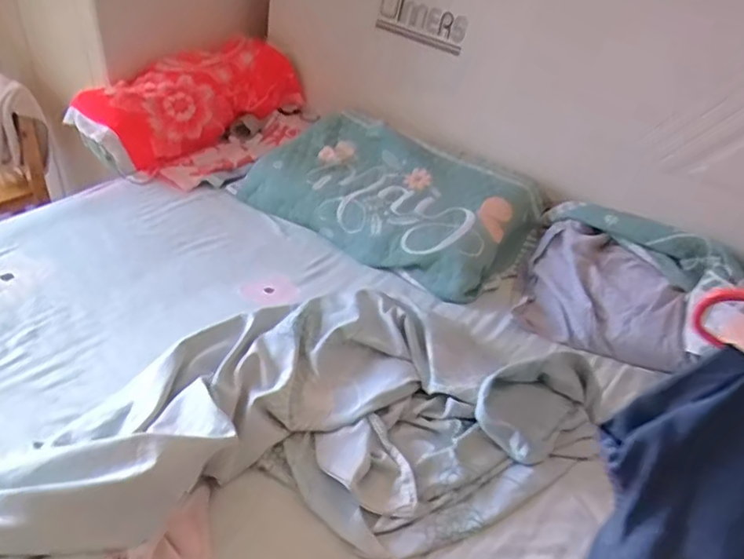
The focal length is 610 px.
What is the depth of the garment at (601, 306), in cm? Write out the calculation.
Edges: (527, 268), (686, 322)
Actual size ≈ 31.1 cm
Size in the image = √((686 − 527)² + (322 − 268)²) = 168 px
Depth = focal length × actual size / size in the image = 610 × 31.1 / 168 = 112.9 cm
